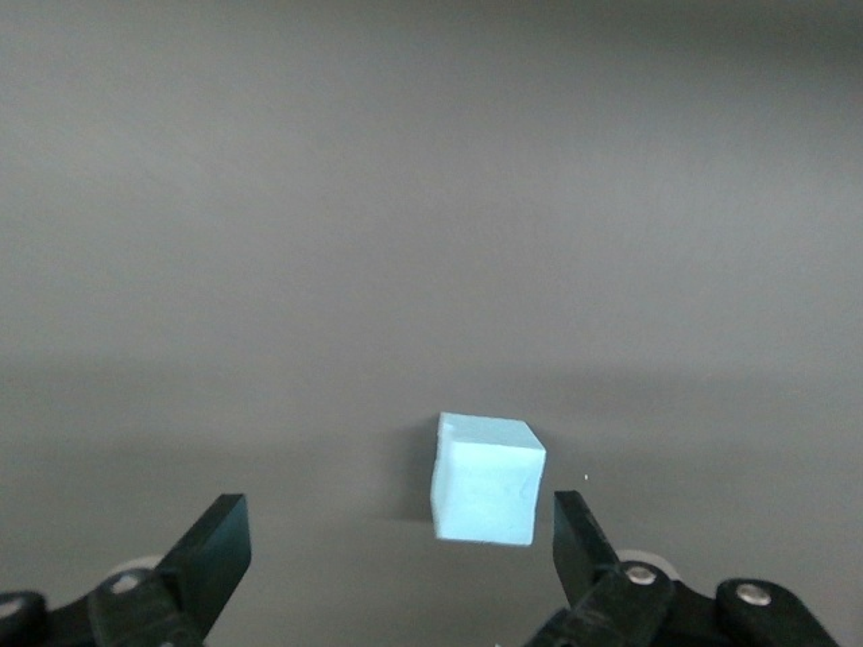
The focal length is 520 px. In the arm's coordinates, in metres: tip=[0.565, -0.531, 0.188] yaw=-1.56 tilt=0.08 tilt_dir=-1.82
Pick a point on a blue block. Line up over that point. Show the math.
Blue block: at (487, 480)
Spot straight below the gripper: (400, 389)
Offset right in the image ≈ 0.049 m
Offset up in the image ≈ -0.041 m
Image right, in the arm's axes = (cos(yaw), sin(yaw)) = (cos(-1.56), sin(-1.56)) = (0.011, -1.000)
Image up, in the arm's axes = (-sin(yaw), cos(yaw)) = (1.000, 0.011)
Move = offset right × image right + offset up × image up = 0.049 × (0.011, -1.000) + (-0.041) × (1.000, 0.011) = (-0.040, -0.049) m
Target = tip + move = (0.565, -0.531) + (-0.040, -0.049) = (0.525, -0.580) m
Length of the move = √((-0.040)² + (-0.049)²) = 0.063 m
Lined up before the move (within 0.02 m)? 0.063 ≥ 0.02, so no
